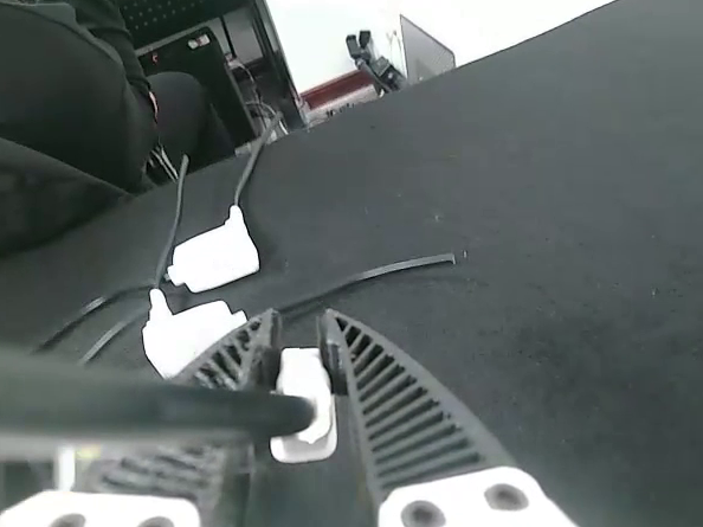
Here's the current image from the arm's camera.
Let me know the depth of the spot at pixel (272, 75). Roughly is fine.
61 in
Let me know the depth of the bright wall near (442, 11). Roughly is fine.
41 in
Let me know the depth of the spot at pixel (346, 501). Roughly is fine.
9 in
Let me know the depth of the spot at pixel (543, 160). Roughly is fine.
13 in
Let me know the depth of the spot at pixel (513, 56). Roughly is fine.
17 in
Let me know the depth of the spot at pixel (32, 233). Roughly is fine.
16 in
